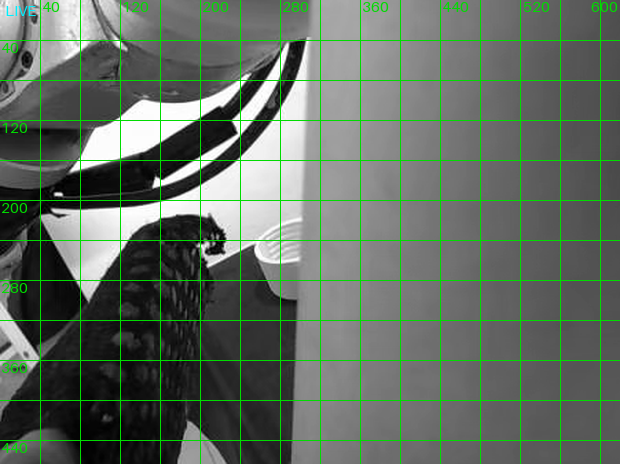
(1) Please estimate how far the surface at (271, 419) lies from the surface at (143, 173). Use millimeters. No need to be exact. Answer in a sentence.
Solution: Going straight from the surface at (271, 419) to the surface at (143, 173) covers 214 millimeters.
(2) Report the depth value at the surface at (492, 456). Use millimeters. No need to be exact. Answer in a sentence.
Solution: The z-distance from the camera to the surface at (492, 456) is 65 millimeters.
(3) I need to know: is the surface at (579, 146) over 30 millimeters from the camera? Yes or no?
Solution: yes
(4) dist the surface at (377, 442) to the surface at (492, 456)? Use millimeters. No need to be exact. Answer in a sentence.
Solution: The surface at (377, 442) and the surface at (492, 456) sit about 13 millimeters from each other.
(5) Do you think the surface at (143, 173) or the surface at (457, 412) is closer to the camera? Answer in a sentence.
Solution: Checking the surface at (143, 173) against the surface at (457, 412), the one with less depth is the surface at (457, 412).
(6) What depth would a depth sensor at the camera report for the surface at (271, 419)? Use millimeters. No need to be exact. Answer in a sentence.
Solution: The distance between the lens and the surface at (271, 419) is 356 millimeters.
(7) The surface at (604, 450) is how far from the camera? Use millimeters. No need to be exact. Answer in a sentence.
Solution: Measured from the camera, the surface at (604, 450) is 65 millimeters away.
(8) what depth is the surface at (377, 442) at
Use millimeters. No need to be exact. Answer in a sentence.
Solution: In camera coordinates, the surface at (377, 442) has a depth of 69 millimeters.
